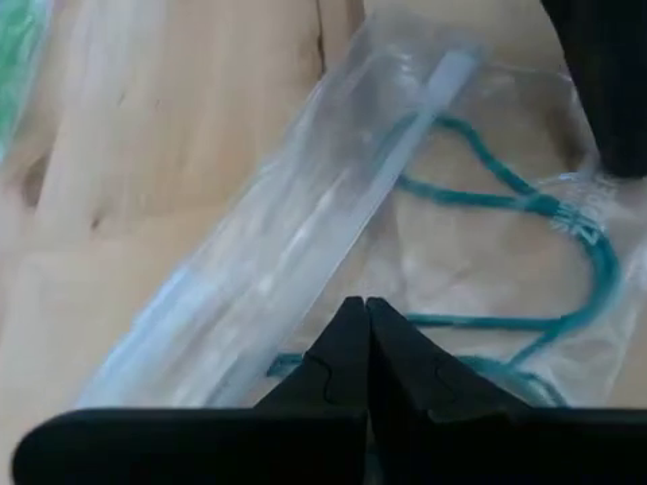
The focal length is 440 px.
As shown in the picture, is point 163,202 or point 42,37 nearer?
point 163,202

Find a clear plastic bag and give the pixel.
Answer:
(295,231)

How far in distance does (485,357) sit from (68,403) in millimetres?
117

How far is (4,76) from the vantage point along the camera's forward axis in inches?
8.33

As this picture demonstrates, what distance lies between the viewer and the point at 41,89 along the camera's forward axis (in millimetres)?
201

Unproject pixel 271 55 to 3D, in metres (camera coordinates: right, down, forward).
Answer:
(-0.020, -0.073, 0.171)

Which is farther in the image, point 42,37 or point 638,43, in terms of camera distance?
point 42,37

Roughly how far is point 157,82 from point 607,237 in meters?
0.17

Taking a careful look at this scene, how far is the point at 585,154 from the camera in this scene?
120mm

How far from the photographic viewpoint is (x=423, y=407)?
2.36 inches

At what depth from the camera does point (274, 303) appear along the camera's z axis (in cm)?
12.4

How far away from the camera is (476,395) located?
0.198 feet

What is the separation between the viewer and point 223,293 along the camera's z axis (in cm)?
13.0

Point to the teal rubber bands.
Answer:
(542, 206)

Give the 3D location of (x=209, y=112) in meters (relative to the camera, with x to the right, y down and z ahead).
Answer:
(-0.043, -0.049, 0.165)

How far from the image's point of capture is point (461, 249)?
117 millimetres

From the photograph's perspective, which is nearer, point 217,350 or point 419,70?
point 217,350

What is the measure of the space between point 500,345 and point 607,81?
0.215 feet

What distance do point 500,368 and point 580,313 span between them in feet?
0.08
